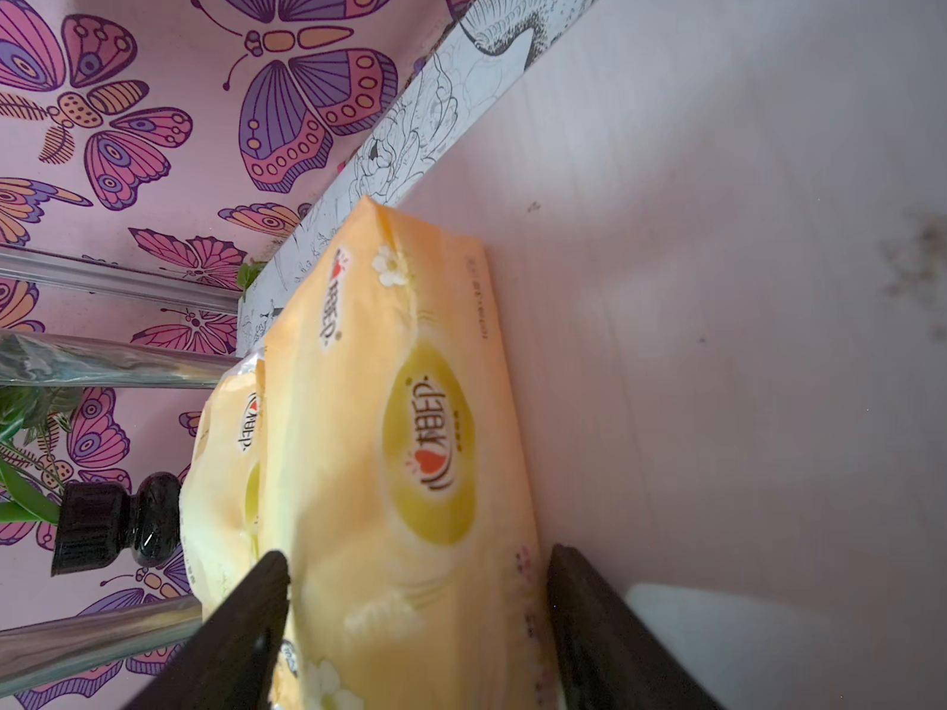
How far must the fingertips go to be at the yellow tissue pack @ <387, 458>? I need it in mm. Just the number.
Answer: 31
